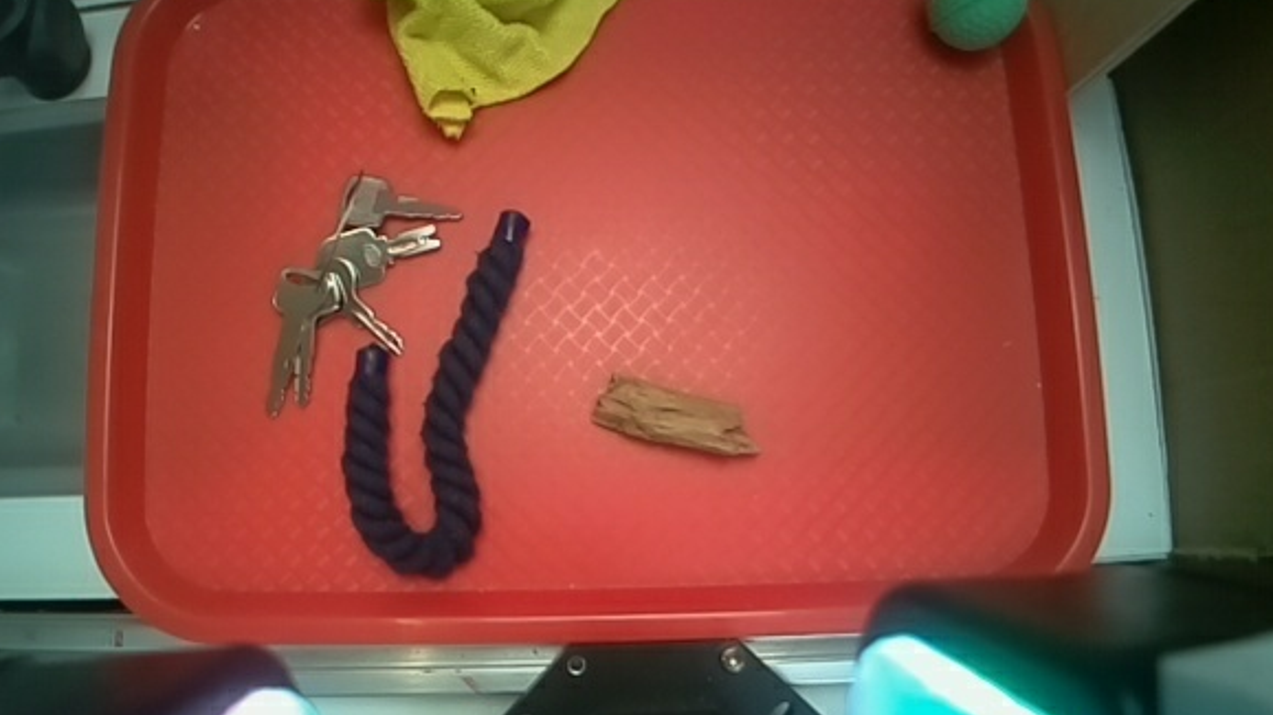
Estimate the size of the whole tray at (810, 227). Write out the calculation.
True span ≈ 39.7 cm
Edges: (95, 296), (1086, 268)
Apparent span = sqrt((1086 - 95)^2 + (296 - 268)^2) = 991 px
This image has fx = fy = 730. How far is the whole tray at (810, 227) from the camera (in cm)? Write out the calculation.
Depth = focal length * true span / apparent span = 730 * 39.7 / 991 = 29.2 cm
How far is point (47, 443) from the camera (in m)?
0.29
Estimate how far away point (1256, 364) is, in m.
0.25
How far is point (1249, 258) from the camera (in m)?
0.24
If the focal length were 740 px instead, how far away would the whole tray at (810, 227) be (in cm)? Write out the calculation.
Depth = focal length * true span / apparent span = 740 * 39.7 / 991 = 29.6 cm
